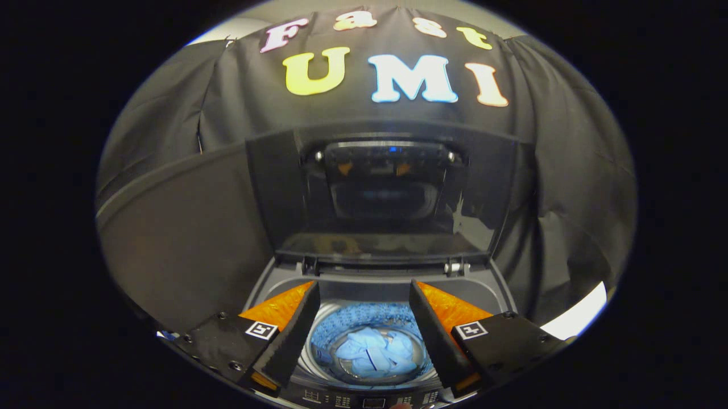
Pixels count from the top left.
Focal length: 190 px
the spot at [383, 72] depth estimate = 53.7 cm
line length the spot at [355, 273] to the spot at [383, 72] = 79.6 cm
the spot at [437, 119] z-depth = 60.9 cm
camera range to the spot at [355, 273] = 27.4 cm
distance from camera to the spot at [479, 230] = 25.8 cm
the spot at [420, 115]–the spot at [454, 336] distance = 75.8 cm
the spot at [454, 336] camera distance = 6.4 cm
